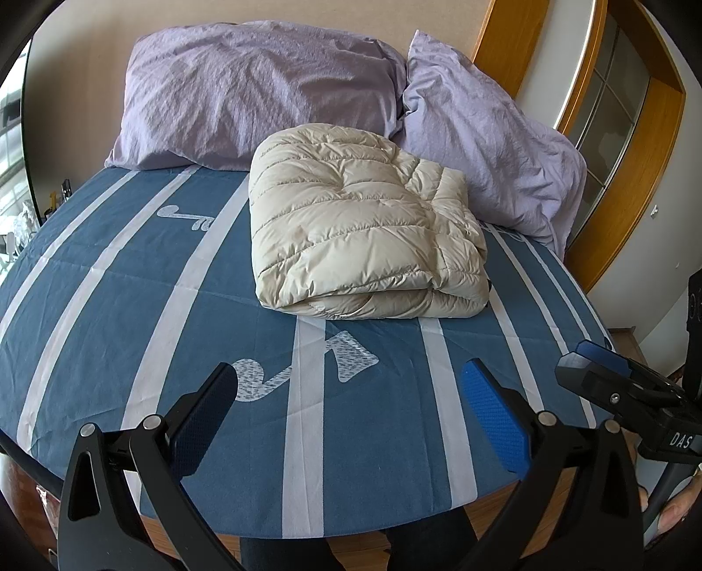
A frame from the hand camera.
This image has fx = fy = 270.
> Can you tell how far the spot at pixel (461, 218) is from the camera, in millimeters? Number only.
302
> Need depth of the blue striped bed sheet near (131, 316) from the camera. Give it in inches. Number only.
7.2
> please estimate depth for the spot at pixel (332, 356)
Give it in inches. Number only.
8.8
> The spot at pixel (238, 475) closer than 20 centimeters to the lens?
Yes.
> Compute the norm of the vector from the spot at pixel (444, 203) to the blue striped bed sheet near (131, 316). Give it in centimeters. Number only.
36.8
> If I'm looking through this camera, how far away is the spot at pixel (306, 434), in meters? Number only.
0.170
